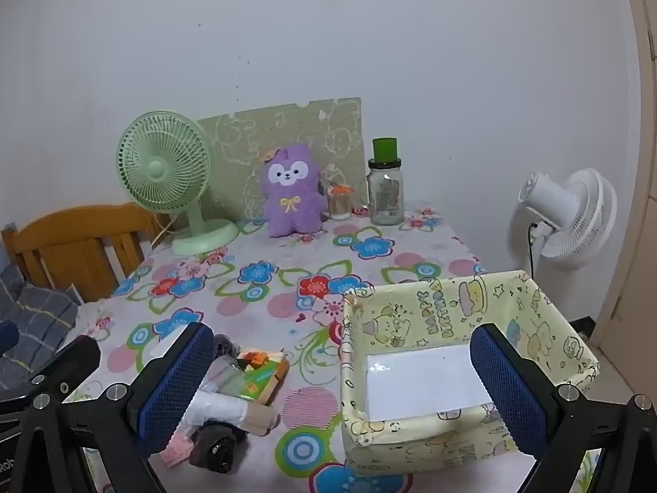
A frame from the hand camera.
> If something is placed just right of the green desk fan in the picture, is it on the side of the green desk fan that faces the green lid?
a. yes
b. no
a
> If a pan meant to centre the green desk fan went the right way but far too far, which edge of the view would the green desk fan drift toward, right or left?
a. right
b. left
a
